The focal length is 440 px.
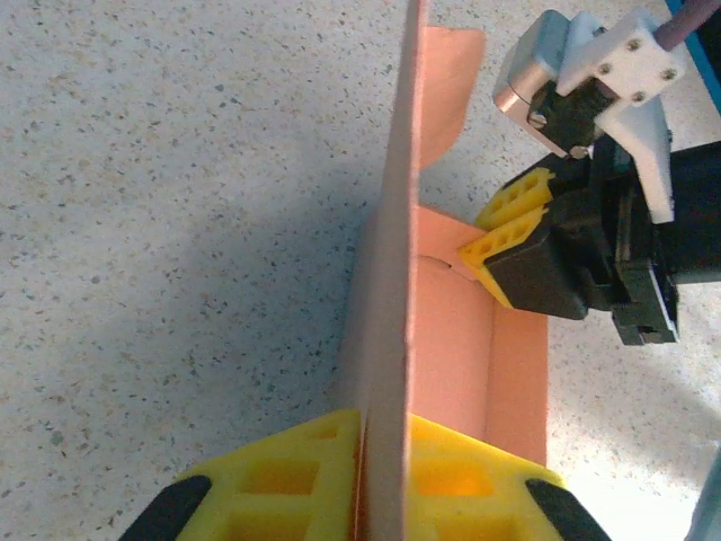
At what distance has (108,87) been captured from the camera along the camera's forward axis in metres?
0.20

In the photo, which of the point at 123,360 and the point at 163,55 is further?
the point at 163,55

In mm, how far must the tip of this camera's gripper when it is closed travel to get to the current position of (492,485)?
36

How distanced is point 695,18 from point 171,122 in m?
0.20

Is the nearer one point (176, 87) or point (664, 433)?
point (176, 87)

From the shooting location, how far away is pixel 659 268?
6.56 inches

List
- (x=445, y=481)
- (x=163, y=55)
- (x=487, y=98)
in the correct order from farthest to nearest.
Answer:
(x=487, y=98) → (x=163, y=55) → (x=445, y=481)

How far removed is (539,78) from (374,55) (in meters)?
0.15

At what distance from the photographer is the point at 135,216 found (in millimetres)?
193

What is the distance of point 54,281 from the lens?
17.5cm

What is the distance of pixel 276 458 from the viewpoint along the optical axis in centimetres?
7.0

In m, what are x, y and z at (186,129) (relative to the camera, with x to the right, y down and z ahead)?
(-0.083, -0.067, 0.209)

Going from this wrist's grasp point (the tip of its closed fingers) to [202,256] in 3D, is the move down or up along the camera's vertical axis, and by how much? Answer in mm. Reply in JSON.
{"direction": "up", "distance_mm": 41}

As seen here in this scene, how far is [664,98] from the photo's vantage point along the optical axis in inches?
17.25

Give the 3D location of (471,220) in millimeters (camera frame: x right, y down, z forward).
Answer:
(73, -32, 288)

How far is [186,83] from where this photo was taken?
0.21 m

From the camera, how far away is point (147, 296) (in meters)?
0.19

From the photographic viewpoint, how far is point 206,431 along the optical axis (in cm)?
19.4

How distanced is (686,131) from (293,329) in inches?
18.52

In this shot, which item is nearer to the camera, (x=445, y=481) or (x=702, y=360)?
(x=445, y=481)

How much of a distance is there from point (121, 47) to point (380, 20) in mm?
155

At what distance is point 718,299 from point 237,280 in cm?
46.7

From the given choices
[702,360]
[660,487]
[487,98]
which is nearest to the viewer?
[487,98]

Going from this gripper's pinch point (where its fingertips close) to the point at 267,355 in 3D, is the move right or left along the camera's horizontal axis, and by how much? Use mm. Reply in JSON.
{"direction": "left", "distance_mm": 46}

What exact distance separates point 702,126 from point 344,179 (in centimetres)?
45.1

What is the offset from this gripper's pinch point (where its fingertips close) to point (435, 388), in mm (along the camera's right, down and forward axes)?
(39, 30, 144)

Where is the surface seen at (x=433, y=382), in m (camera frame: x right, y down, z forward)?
(0.039, 0.061, 0.237)
